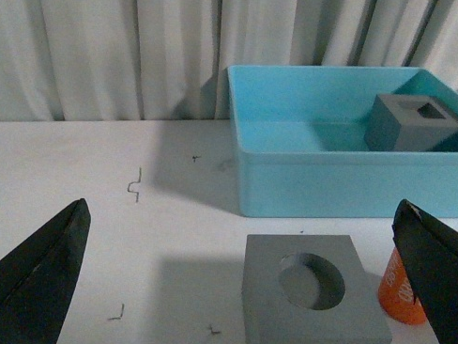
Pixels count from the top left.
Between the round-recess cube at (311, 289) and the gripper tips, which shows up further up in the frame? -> The gripper tips are further up in the frame.
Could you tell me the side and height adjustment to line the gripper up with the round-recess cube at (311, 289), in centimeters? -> That's 8.0 cm right and 19.0 cm down.
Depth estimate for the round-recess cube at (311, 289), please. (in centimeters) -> I'd say 29.5 cm.
